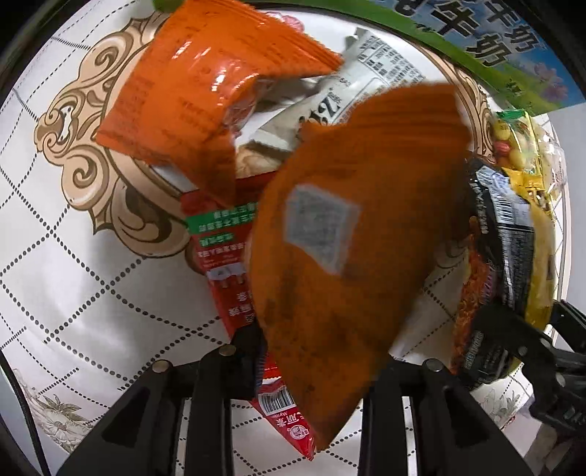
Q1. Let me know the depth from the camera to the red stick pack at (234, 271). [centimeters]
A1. Approximately 10.7cm.

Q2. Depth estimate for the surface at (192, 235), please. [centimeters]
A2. Approximately 9.9cm.

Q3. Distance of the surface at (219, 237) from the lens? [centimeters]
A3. Approximately 10.3cm.

